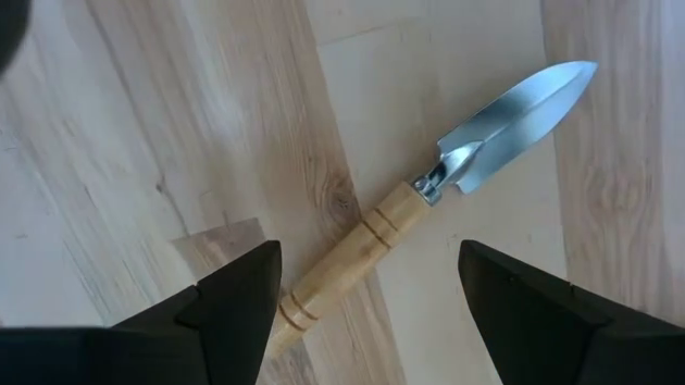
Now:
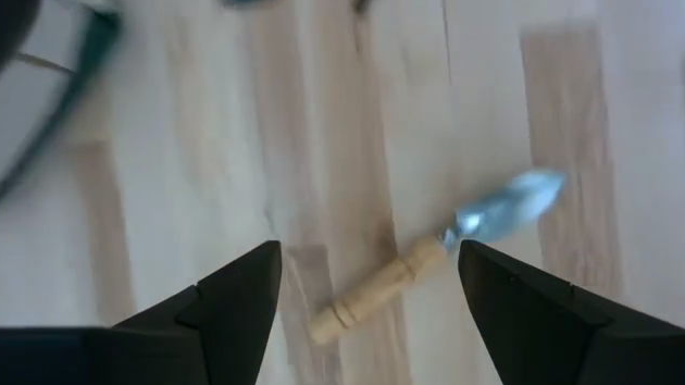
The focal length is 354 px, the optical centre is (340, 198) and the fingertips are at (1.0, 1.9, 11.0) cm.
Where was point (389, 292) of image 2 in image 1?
[357, 272]
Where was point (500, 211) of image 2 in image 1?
[501, 135]
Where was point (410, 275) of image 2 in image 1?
[383, 248]
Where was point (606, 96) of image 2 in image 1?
out of view
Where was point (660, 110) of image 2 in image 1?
out of view
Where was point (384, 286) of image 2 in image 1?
[348, 266]
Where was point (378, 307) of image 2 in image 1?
[345, 292]
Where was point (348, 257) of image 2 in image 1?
[293, 230]
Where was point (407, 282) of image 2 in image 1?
[379, 255]
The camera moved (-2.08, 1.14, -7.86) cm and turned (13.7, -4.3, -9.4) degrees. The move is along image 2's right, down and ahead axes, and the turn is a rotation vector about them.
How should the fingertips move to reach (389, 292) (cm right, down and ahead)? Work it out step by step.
Match in image 1: (357, 272)
Lens distortion: small
Corrected for the turn = (357, 272) rotated by (-13.7, 4.3, 9.4) degrees = (366, 372)
Parallax in y = 372 - 292 = 80 px
Pixels from centre = 372 - 198 = 174 px
Depth = (focal length * move down - pixels from centre * move ahead) / parallax = (354 * 1.14 - 174 * (-7.86)) / 80 = (403.56 - (-1367.64)) / 80 = 1771.2 / 80 = 22.1 cm
Right of the camera = (x - centre x) * depth / focal length = (389 - 340) * 22.1 / 354 = 3.1 cm
Down from the camera = (y - centre y) * depth / focal length = (292 - 198) * 22.1 / 354 = 5.9 cm
Offset = (right, down, depth) - fingertips = (3.1, 5.9, 22.1) - (1.0, 1.9, 11.0) = (2.1, 4.0, 11.1) cm
Between the fingers? no
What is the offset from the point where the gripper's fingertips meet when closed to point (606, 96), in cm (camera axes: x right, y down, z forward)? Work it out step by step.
Match in image 1: out of view, so can't triangulate
Depth ≈ 22.8 cm
Right of the camera ≈ 17.4 cm
Down from the camera ≈ -6.7 cm
Offset = (right, down, depth) - fingertips = (17.4, -6.7, 22.8) - (1.0, 1.9, 11.0) = (16.4, -8.6, 11.8) cm
Between the fingers? no
